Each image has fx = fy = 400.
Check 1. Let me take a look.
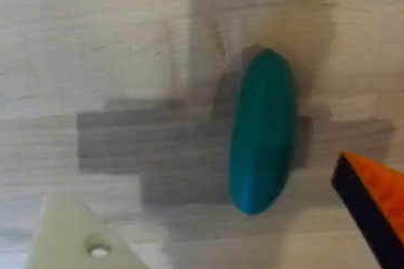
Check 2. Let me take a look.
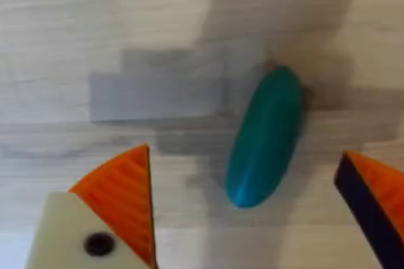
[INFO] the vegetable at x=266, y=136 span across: 32 millimeters.
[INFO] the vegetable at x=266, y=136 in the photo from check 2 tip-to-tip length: 87 millimeters.
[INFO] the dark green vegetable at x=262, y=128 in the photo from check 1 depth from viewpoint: 190 millimeters.
